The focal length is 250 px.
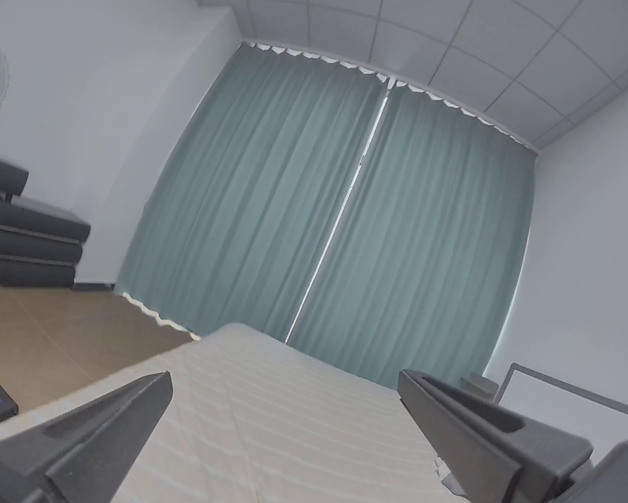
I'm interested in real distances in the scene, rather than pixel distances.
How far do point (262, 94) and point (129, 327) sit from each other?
90.31 inches

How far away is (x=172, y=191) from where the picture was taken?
1940mm

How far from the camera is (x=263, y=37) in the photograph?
6.775 ft

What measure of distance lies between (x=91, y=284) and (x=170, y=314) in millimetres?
735

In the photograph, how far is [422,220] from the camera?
6.226 feet

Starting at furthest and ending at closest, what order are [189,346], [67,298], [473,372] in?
[473,372]
[67,298]
[189,346]

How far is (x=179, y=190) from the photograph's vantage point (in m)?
1.941

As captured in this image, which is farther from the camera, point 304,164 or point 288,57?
point 288,57

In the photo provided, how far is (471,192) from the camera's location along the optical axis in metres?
1.931

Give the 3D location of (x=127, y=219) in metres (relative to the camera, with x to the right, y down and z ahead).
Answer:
(-1.583, -0.286, 1.748)

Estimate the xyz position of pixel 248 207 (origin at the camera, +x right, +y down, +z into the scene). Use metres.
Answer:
(-0.521, -0.355, 1.914)

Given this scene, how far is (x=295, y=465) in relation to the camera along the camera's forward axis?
0.491 metres

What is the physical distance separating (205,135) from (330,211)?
4.399ft

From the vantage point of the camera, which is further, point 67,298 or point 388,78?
point 388,78

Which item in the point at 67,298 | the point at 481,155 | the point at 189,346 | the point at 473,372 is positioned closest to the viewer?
the point at 189,346

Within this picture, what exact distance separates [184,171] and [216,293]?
1.125 meters

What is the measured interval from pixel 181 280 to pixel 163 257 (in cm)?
27.4

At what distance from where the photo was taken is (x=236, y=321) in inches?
70.89

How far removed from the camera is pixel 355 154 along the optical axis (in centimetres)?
196.0

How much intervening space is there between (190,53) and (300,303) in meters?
2.301

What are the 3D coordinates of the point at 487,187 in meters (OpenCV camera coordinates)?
(1.541, -0.561, 1.939)

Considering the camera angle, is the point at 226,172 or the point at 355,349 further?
the point at 226,172

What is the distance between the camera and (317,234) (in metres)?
1.878
